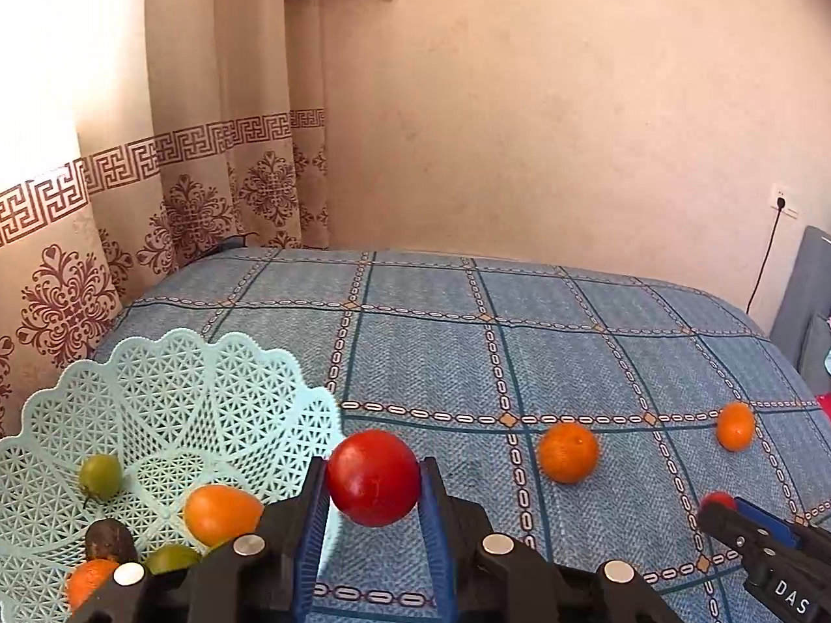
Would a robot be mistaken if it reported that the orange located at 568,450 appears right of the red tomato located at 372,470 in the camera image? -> no
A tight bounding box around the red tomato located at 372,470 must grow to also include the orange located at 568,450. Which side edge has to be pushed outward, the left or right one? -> right
